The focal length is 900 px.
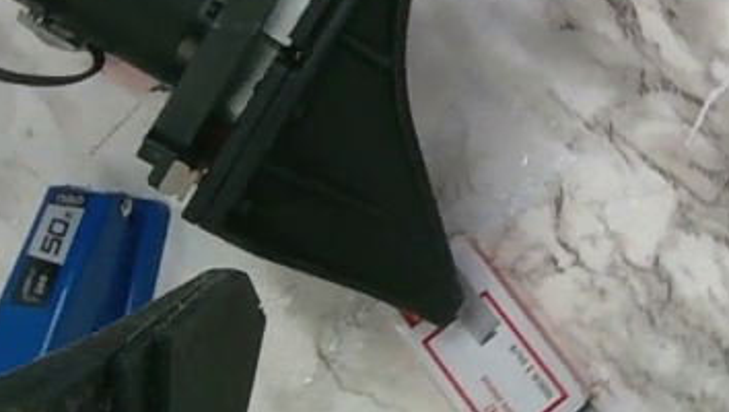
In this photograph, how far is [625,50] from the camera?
30.2 centimetres

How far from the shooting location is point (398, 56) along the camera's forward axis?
238mm

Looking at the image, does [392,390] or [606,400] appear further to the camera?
[392,390]

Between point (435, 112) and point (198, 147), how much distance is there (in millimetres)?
106

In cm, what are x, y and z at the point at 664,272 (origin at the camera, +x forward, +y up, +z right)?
(28.4, -2.2, 9.9)

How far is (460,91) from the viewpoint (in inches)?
12.48

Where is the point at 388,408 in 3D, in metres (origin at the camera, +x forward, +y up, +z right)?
(0.304, -0.067, 0.009)

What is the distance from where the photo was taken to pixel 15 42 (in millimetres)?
374

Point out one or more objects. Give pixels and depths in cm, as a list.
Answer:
- box [522,384]: 27.6 cm
- blue stapler [77,281]: 30.3 cm

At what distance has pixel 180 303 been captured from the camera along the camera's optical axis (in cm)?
12.9

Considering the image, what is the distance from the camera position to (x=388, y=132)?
248 mm

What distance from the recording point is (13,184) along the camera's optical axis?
36.2 centimetres

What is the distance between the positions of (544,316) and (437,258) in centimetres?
5.2

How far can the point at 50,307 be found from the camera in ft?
0.981

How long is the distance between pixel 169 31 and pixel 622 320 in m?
0.163

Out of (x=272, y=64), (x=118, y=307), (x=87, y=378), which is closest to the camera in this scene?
(x=87, y=378)

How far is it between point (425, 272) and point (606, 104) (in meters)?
0.092

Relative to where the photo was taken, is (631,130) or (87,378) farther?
(631,130)
